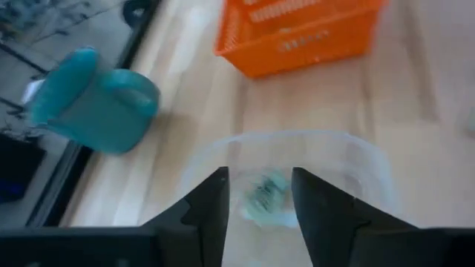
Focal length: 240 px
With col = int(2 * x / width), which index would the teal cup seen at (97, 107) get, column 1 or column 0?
column 0
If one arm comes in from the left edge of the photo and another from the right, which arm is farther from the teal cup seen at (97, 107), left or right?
right
